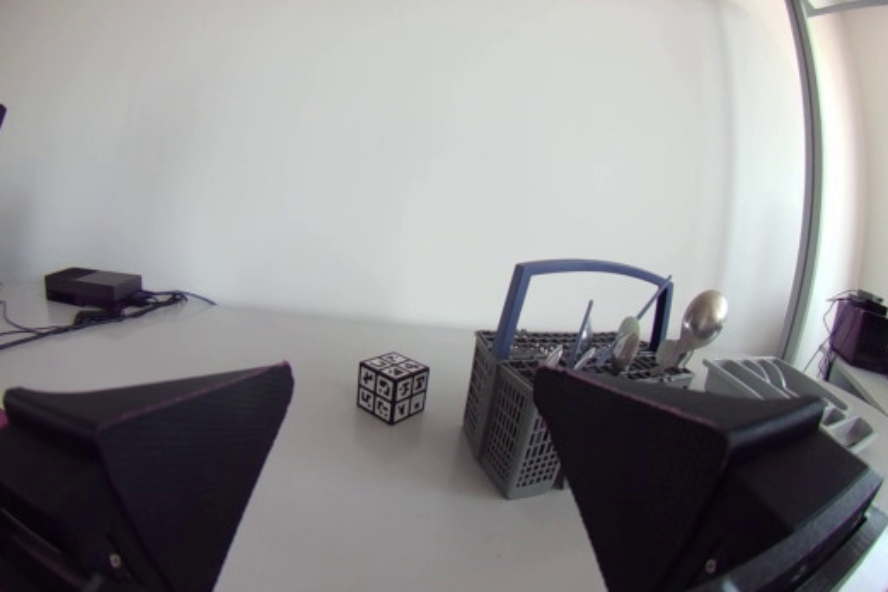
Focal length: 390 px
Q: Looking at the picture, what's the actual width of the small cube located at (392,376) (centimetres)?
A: The breadth of the small cube located at (392,376) is about 7.9 cm.
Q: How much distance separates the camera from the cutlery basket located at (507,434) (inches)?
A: Measured from the camera, the cutlery basket located at (507,434) is 12.4 in away.
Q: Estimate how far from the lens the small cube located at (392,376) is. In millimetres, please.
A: The estimated depth of the small cube located at (392,376) from the camera is 421 mm.
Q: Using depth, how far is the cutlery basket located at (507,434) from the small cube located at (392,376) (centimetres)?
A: distance from the cutlery basket located at (507,434) to the small cube located at (392,376) is roughly 15.2 cm
